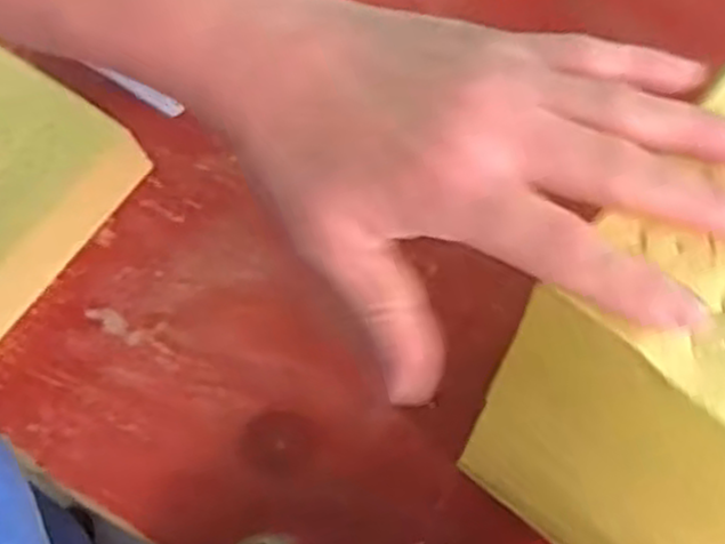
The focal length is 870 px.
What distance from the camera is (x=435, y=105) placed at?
0.863 ft

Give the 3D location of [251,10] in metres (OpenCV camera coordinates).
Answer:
(-0.033, -0.079, 0.277)

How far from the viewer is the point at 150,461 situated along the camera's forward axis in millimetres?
482

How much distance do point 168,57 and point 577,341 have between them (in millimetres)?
156

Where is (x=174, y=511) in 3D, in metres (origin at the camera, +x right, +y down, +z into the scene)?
(-0.099, 0.129, 0.469)

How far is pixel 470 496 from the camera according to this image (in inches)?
18.17

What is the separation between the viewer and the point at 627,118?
27.1 cm

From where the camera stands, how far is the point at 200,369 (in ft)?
1.640

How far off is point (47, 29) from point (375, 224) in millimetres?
121

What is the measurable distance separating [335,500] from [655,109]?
0.285 metres

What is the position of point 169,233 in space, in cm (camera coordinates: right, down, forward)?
(-11.3, -2.2, 53.7)

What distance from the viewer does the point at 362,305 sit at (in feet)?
0.898

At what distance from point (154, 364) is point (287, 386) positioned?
0.075 metres

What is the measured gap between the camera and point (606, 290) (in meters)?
0.249

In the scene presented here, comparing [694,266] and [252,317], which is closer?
[694,266]

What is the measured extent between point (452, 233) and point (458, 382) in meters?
0.241

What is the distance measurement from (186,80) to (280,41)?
0.105 ft

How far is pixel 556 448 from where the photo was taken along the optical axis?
353mm

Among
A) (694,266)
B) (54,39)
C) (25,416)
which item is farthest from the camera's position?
(25,416)

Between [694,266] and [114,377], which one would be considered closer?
[694,266]

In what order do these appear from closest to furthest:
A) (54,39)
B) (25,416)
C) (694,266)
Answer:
1. (694,266)
2. (54,39)
3. (25,416)

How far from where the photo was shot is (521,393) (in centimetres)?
34.0

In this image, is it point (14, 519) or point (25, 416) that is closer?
point (14, 519)
